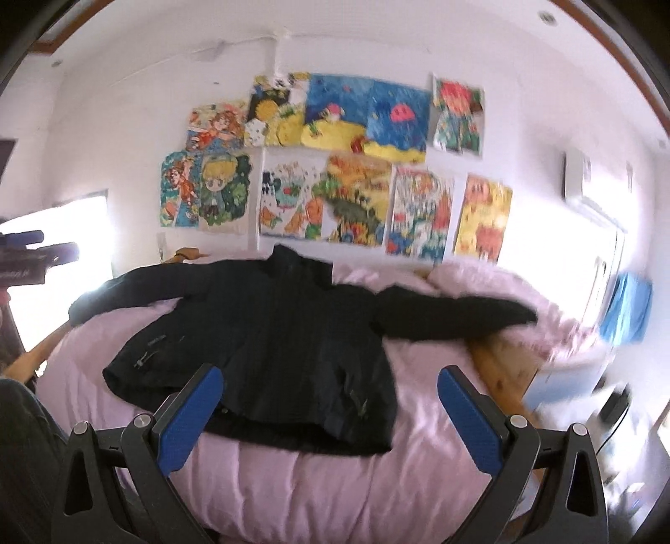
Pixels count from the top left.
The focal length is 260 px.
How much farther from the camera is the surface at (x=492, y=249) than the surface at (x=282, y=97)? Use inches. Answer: 8.3 inches.
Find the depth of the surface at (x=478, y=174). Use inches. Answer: 35.6 inches.
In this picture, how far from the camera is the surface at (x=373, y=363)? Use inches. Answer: 18.7 inches.
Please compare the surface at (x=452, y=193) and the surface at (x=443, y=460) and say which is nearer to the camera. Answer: The surface at (x=443, y=460).
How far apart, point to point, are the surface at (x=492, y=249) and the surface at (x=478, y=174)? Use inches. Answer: 13.9 inches.
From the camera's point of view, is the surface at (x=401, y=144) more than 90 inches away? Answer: No.
